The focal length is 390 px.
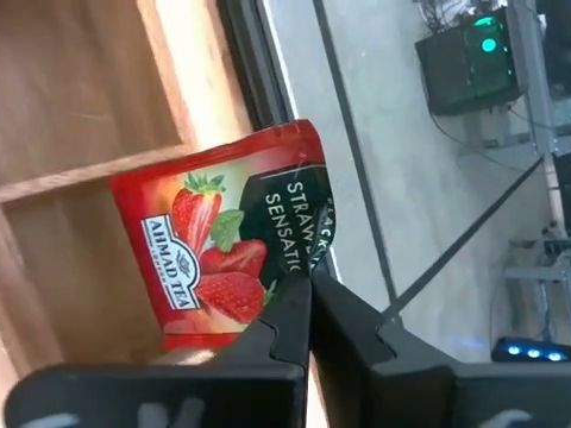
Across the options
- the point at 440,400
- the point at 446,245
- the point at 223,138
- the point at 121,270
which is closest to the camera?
the point at 440,400

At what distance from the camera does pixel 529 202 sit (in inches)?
137.50

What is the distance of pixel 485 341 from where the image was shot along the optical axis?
250.3 cm

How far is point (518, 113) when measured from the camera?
2.313 m

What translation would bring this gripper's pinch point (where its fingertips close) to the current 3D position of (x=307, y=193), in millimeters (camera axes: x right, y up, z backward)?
(-1, 24, 10)

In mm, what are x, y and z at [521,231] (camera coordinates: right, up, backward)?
(1958, -144, -3261)

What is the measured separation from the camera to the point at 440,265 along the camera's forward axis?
7.106 ft

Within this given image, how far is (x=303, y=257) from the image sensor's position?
10.5 cm

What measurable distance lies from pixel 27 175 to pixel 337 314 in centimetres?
12.7

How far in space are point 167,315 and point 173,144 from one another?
0.063m

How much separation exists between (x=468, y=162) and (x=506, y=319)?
1.174 meters

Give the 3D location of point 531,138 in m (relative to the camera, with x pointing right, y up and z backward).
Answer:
(1.454, 0.448, -2.328)

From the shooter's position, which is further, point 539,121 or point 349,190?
point 539,121

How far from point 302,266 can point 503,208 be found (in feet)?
10.963

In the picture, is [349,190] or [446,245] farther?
[446,245]

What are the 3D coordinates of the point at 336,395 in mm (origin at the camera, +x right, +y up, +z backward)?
(10, -36, -78)

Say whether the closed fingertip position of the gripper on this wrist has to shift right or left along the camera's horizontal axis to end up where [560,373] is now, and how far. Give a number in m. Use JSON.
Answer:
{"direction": "right", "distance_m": 0.019}

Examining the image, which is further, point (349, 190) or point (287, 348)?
point (349, 190)

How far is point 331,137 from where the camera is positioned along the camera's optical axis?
63.20 inches

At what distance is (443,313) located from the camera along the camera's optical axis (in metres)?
2.115

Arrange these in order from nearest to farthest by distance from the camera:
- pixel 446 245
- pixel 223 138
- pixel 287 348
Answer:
pixel 287 348
pixel 223 138
pixel 446 245

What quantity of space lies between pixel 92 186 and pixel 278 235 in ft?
0.308

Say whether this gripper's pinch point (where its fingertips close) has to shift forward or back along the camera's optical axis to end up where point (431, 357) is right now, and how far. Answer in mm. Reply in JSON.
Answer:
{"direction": "back", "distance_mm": 49}

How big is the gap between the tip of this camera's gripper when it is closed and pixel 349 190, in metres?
1.576

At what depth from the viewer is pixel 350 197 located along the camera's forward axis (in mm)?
1661

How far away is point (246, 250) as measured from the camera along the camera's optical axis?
10.8cm

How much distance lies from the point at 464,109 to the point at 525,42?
422 millimetres
